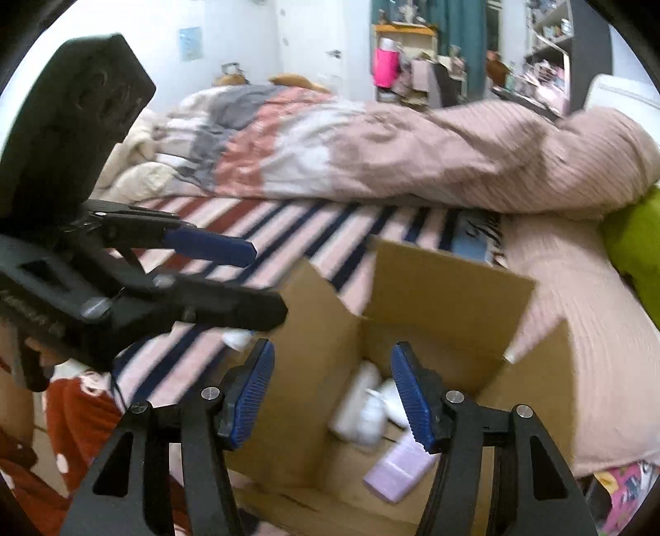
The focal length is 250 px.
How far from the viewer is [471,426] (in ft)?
0.190

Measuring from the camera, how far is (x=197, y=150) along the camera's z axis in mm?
595

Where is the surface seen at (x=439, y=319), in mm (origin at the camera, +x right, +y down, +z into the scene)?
(82, 28, 176)

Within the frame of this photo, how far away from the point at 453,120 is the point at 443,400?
1.552 ft

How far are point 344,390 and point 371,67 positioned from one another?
304.7cm

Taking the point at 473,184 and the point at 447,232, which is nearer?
the point at 473,184

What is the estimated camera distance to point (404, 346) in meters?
0.106

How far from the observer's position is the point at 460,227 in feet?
1.455

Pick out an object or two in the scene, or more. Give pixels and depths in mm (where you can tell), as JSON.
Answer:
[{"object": "open cardboard box", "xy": [450, 289], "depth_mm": 163}, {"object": "lilac box", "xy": [398, 472]}, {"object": "pink pillow", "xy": [578, 330]}]

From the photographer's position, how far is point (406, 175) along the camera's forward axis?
1.275ft

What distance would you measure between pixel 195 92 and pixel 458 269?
2.761m

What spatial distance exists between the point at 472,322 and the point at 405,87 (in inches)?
98.86

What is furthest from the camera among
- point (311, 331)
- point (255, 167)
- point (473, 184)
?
point (255, 167)

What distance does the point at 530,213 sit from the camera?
13.74 inches

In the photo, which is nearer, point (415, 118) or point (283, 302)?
point (283, 302)

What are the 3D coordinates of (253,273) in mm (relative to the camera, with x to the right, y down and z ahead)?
(-118, -13, 388)

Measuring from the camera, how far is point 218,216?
50.8cm

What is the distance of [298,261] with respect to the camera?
1.319ft
